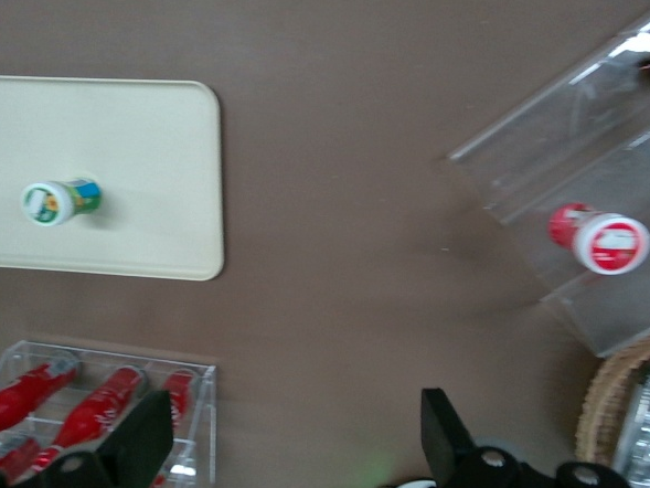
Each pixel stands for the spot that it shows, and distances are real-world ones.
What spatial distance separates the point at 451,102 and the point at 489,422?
46.3 cm

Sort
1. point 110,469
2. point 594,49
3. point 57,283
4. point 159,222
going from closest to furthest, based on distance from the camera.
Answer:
point 110,469, point 594,49, point 159,222, point 57,283

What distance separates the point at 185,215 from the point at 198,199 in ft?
0.10

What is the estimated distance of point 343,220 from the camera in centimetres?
57.0

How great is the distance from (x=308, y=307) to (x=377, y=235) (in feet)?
0.47

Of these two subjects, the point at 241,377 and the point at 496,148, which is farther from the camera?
the point at 241,377

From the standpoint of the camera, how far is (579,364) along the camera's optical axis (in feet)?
1.95

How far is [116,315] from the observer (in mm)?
641

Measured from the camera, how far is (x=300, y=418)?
2.163 feet

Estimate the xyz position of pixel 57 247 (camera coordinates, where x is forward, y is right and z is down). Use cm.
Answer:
(61.9, -39.2, 0.6)

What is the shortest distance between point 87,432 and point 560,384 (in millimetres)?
635

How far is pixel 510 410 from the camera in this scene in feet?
2.04

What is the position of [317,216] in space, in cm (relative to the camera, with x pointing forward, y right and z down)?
(57.2, -1.1, -3.6)

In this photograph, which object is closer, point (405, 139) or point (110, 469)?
point (110, 469)

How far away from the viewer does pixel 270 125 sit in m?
0.55

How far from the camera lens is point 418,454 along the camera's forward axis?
65.6cm

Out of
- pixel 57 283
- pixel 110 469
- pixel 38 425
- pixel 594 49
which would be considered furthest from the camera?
pixel 38 425

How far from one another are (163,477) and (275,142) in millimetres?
453

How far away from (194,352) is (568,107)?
0.61 m

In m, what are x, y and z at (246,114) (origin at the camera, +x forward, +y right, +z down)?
(0.545, -0.101, -0.166)

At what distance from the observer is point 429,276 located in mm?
579

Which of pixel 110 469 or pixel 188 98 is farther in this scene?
pixel 188 98

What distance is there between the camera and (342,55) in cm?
51.7
